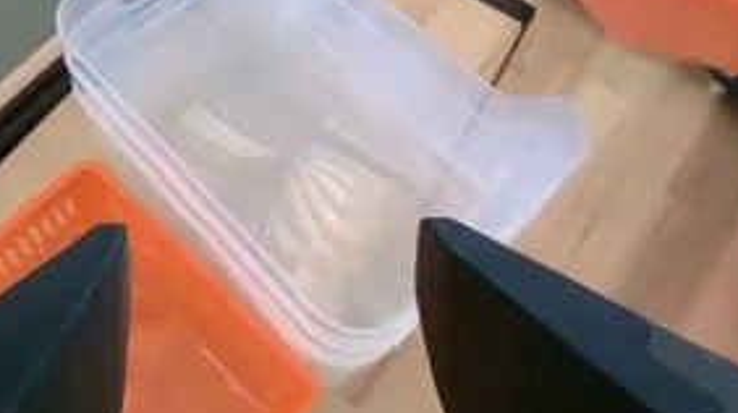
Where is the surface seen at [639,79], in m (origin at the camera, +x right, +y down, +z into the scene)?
(0.170, -0.084, 0.587)

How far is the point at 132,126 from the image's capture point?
0.340 metres

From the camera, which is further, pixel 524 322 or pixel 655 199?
pixel 655 199

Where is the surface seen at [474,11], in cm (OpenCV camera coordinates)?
(6.9, -13.2, 58.9)

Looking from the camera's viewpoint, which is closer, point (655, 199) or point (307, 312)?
point (307, 312)

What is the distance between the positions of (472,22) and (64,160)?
11.36 inches

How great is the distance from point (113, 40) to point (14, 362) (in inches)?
13.32

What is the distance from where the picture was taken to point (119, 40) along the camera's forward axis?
15.06 inches

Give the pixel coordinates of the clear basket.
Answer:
(304,145)

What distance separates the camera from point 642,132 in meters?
0.569

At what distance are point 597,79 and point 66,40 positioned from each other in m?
0.362

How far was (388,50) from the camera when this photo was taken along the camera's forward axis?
0.432 metres

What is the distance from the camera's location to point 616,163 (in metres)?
0.557

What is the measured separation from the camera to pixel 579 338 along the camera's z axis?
0.259ft

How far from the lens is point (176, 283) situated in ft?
1.365

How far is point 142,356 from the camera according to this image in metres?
0.412

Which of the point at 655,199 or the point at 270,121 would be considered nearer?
the point at 270,121
